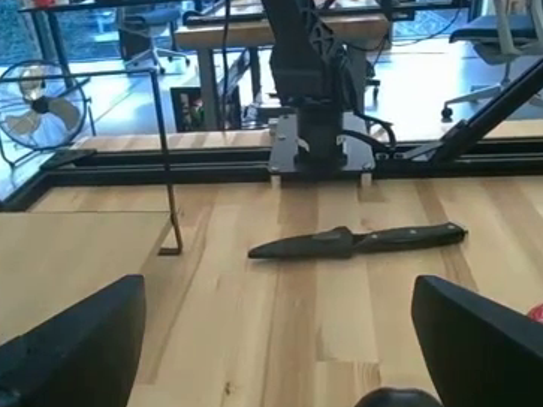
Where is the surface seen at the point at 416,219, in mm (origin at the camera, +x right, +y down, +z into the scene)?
(148, 17, 507)

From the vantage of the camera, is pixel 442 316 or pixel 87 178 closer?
pixel 442 316

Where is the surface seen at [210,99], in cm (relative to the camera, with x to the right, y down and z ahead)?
(-26.0, -43.4, 203.1)

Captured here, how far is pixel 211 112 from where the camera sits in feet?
6.799

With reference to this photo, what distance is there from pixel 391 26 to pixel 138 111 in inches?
86.47

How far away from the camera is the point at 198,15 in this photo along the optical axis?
201.1 centimetres

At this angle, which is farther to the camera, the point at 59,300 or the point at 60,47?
the point at 60,47

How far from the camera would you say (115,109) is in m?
3.517

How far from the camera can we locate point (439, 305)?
9.6 cm

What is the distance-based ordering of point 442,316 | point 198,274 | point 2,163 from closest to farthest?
point 442,316, point 198,274, point 2,163

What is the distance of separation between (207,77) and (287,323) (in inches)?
68.00

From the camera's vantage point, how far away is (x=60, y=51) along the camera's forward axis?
374.5 centimetres

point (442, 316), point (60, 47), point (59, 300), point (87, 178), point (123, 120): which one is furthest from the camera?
point (60, 47)

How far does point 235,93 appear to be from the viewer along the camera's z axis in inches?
105.85

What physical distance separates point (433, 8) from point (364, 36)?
0.320 m

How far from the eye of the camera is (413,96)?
3.249 meters

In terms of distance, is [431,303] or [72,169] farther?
[72,169]

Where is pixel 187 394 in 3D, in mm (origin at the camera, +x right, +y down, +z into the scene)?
(-57, 130, 324)

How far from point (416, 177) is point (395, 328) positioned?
0.874 feet

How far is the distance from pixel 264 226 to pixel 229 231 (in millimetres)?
37

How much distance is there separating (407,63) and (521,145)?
11.495ft

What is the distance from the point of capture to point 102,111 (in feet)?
11.210

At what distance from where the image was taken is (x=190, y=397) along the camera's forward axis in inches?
12.71
